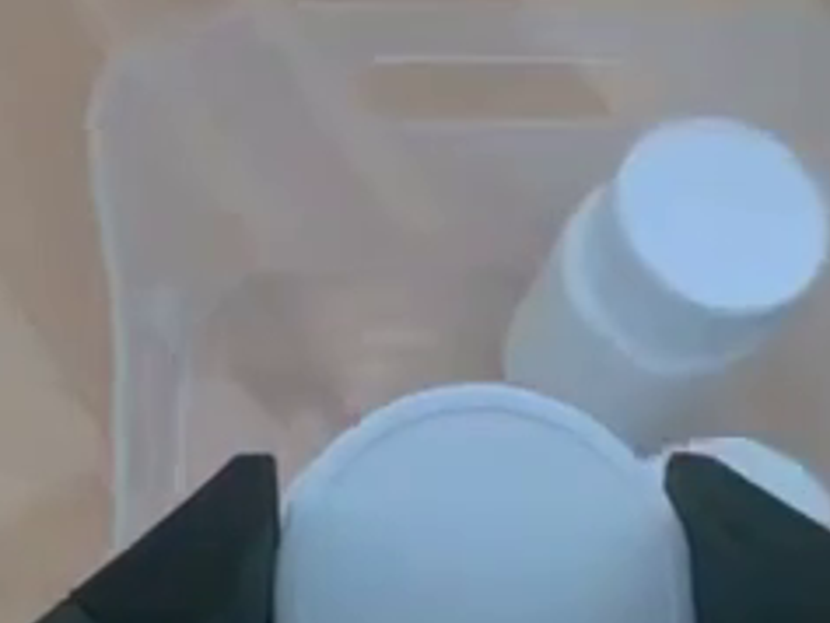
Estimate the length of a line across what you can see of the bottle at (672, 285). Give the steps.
Real span: about 3.7 cm
Edge pixels: (583, 206), (748, 352)
Apparent span = sqrt((748 - 583)^2 + (352 - 206)^2) = 220 px
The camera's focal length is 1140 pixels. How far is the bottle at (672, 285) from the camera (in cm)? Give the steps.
Depth = focal length * real span / apparent span = 1140 * 3.7 / 220 = 19.2 cm
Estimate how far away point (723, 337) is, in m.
0.18
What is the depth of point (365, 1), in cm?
27.8
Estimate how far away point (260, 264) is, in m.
0.25
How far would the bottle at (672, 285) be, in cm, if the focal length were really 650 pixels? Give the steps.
Depth = focal length * real span / apparent span = 650 * 3.7 / 220 = 10.9 cm
